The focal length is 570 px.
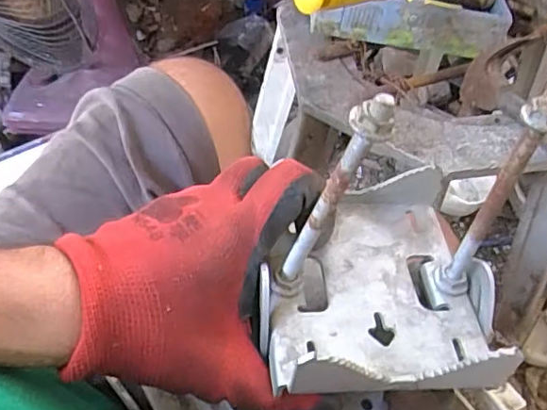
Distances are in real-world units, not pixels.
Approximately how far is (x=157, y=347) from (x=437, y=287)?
0.469ft

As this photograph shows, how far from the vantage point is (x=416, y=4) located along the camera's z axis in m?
0.627

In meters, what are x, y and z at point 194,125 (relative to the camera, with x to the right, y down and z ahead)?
(-0.059, -0.060, 0.428)

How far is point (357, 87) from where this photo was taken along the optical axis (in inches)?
24.06

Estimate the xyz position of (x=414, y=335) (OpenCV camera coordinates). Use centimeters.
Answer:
(6.7, 6.2, 26.9)

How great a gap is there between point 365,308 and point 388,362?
0.098 feet

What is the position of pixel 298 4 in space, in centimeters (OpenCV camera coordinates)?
(2.0, -16.2, 46.0)

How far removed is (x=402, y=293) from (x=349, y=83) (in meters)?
0.369

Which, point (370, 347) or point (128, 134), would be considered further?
point (128, 134)

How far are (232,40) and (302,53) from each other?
0.557 metres

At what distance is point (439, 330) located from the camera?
0.897 feet

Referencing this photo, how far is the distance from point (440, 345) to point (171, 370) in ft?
0.411

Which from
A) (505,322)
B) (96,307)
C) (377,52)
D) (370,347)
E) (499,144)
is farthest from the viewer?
(505,322)

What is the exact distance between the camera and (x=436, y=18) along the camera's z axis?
631 millimetres

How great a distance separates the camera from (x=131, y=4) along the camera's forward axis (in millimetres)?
1357

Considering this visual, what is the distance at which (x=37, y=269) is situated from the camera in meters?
0.245

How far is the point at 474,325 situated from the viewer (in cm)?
27.6

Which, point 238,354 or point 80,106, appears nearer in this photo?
point 238,354

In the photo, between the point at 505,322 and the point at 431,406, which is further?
the point at 505,322

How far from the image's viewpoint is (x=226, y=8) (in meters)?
1.306

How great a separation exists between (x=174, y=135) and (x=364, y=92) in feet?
0.853

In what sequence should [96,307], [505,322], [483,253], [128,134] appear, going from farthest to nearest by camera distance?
[483,253] > [505,322] > [128,134] > [96,307]

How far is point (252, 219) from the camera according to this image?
0.264 meters
